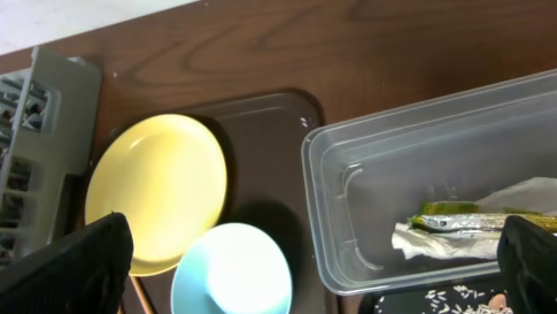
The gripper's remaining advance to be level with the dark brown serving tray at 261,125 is 0.330 metres.
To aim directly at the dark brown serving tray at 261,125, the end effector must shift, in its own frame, down.
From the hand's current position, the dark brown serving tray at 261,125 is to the left.
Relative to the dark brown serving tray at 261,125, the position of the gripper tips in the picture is lower.
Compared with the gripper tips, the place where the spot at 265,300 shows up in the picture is lower.
